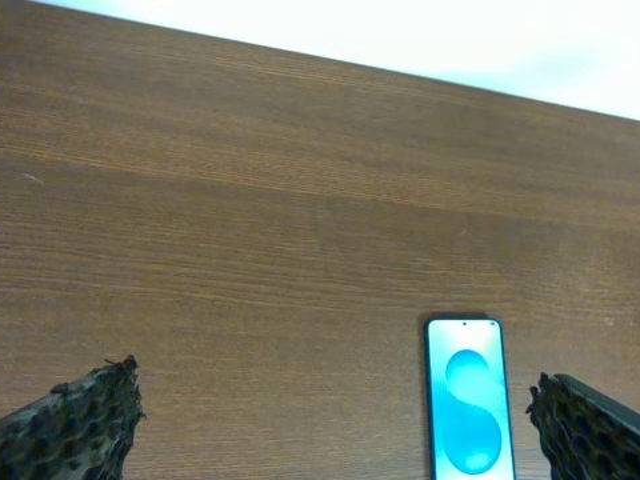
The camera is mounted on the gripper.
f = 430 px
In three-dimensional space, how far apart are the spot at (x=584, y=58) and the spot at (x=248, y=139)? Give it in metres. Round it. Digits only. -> 0.34
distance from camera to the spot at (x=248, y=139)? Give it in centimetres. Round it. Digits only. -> 40
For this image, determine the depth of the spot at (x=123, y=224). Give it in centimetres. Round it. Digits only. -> 36
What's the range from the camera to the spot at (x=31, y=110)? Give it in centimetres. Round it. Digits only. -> 37
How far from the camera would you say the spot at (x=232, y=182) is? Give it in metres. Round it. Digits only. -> 0.39
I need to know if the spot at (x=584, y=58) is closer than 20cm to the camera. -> no
